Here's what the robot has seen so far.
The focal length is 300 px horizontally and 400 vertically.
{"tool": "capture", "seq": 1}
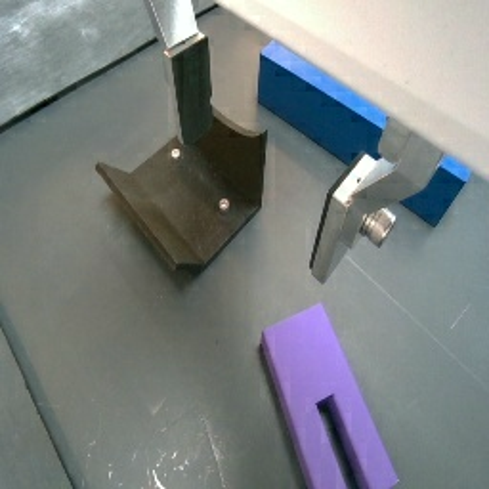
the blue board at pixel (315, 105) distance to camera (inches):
12.5
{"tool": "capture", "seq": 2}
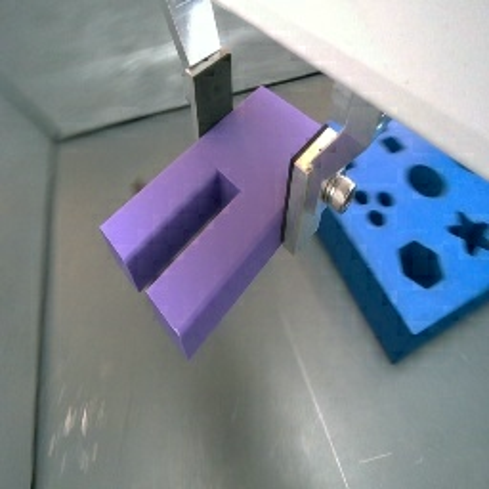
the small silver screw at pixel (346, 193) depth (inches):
4.2
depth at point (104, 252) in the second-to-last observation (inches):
11.0
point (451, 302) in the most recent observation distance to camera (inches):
10.5
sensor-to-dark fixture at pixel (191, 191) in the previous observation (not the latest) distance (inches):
11.9
